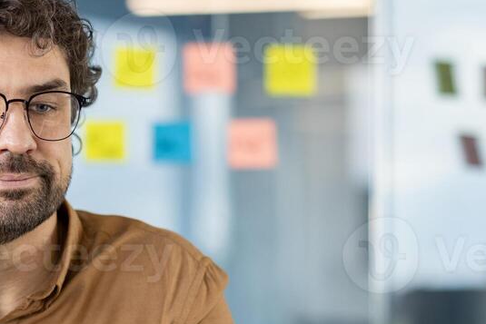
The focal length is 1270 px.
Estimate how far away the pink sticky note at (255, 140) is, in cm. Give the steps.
Edges: (252, 117), (252, 170)
True size ≈ 14.7 cm
Size in the image = 170 - 117 = 53 px
Depth = focal length * true size / size in the image = 1270 * 14.7 / 53 = 352.2 cm
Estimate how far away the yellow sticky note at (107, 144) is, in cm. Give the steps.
Edges: (83, 141), (126, 141)
True size ≈ 12.0 cm
Size in the image = 126 - 83 = 43 px
Depth = focal length * true size / size in the image = 1270 * 12.0 / 43 = 354.4 cm
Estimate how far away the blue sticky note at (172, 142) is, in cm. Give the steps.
Edges: (172, 121), (172, 164)
True size ≈ 11.9 cm
Size in the image = 164 - 121 = 43 px
Depth = focal length * true size / size in the image = 1270 * 11.9 / 43 = 351.5 cm
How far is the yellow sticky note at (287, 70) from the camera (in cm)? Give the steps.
Edges: (263, 70), (318, 70)
True size ≈ 15.2 cm
Size in the image = 318 - 263 = 55 px
Depth = focal length * true size / size in the image = 1270 * 15.2 / 55 = 351.0 cm
